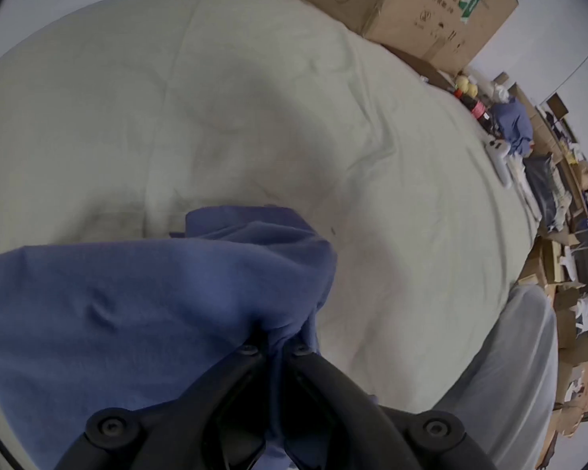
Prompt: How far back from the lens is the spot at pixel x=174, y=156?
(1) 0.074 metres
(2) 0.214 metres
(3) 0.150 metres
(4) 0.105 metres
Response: 3

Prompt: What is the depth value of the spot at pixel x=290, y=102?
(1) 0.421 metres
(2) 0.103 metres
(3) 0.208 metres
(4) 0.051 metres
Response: 3

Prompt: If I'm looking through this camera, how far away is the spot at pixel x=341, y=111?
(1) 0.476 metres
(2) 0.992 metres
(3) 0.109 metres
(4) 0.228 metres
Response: 4

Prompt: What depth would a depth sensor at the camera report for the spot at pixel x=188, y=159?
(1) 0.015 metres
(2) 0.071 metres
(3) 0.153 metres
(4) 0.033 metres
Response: 3

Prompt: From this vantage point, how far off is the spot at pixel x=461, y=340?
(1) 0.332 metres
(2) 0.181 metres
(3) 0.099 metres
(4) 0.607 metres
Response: 2

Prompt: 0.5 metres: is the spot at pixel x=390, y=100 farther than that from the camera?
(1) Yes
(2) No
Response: 2

